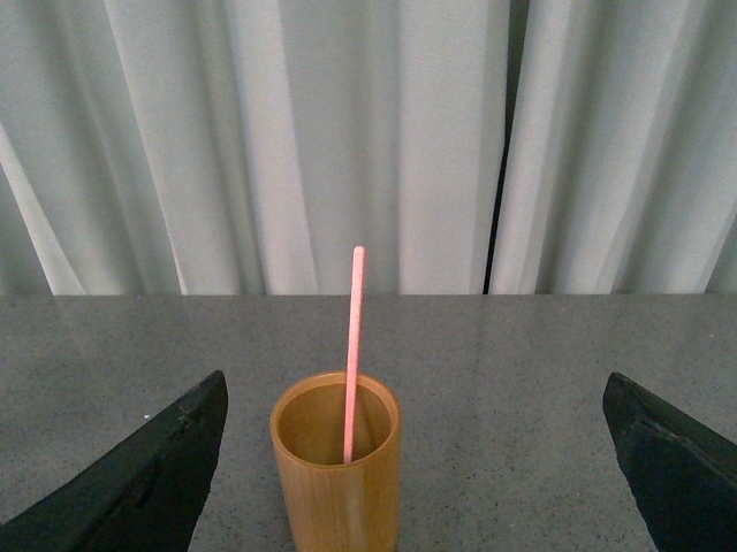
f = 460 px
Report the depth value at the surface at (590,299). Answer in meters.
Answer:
~0.640m
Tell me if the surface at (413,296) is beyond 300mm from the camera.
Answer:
Yes
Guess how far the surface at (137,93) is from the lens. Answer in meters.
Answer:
~0.501m
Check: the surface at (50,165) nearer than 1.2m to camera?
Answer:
Yes
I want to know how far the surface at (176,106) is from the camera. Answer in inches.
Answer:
~20.4in
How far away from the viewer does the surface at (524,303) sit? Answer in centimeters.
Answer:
~63.7cm
